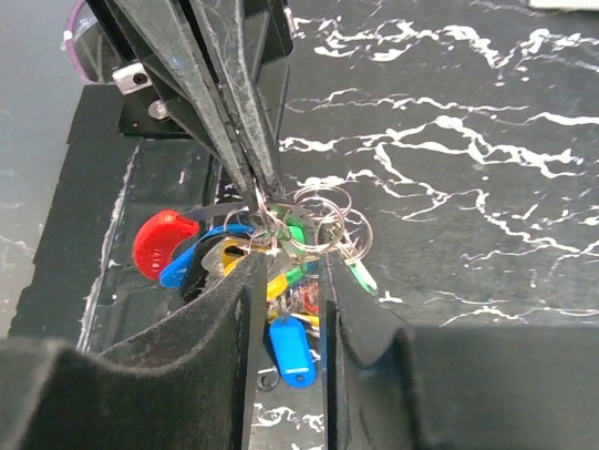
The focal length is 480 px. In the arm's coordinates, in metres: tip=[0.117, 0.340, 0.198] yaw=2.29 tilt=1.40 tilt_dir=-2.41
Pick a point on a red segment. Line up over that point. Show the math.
Red segment: at (168, 227)
Going straight down, the gripper lands at: (310, 372)
Offset right in the image ≈ -0.055 m
Offset up in the image ≈ 0.034 m
Image right, in the arm's axes = (cos(yaw), sin(yaw)) = (cos(2.29), sin(2.29)) = (-0.659, 0.752)
Image up, in the arm's axes = (-sin(yaw), cos(yaw)) = (-0.752, -0.659)
Move = offset right × image right + offset up × image up = -0.055 × (-0.659, 0.752) + 0.034 × (-0.752, -0.659) = (0.011, -0.064) m
New position = tip + move = (0.117, 0.340) + (0.011, -0.064) = (0.128, 0.276) m
Length of the move = √(0.011² + (-0.064)²) = 0.065 m
Lined up before moving (within 0.02 m)? 0.065 ≥ 0.02, so no
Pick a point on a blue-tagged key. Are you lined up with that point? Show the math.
Blue-tagged key: at (286, 329)
Going straight down, the gripper lands at: (310, 372)
Offset right in the image ≈ -0.016 m
Offset up in the image ≈ 0.023 m
Image right, in the arm's axes = (cos(yaw), sin(yaw)) = (cos(2.29), sin(2.29)) = (-0.659, 0.752)
Image up, in the arm's axes = (-sin(yaw), cos(yaw)) = (-0.752, -0.659)
Move = offset right × image right + offset up × image up = -0.016 × (-0.659, 0.752) + 0.023 × (-0.752, -0.659) = (-0.007, -0.027) m
New position = tip + move = (0.117, 0.340) + (-0.007, -0.027) = (0.110, 0.313) m
Length of the move = √((-0.007)² + (-0.027)²) = 0.028 m
Lined up (within 0.02 m)? 0.028 ≥ 0.02, so no
